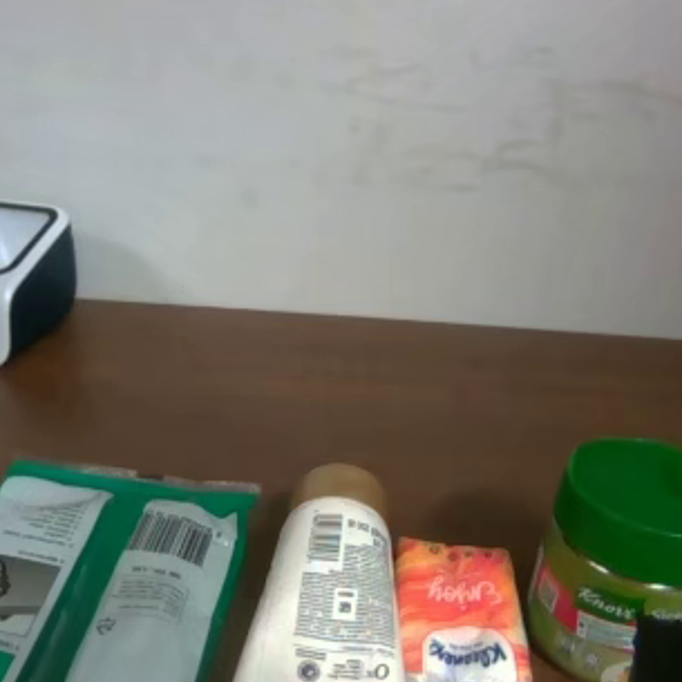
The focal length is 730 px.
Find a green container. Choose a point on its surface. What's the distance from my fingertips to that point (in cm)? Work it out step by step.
Where the fingertips would meet: at (258, 657), depth ≈ 9.5 cm
Green container: at (647, 537), depth ≈ 25.6 cm
Ahead = object depth - fingertip depth = 25.6 - 9.5 = 16.1 cm
Right of the fingertips ≈ 13.8 cm
Down from the fingertips ≈ 1.7 cm
Total distance = √(ahead² + right² + down²) = √(16.1² + 13.8² + 1.7²) = 21.3 cm
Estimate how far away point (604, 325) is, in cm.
60.9
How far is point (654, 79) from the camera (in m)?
0.52
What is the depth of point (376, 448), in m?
0.45
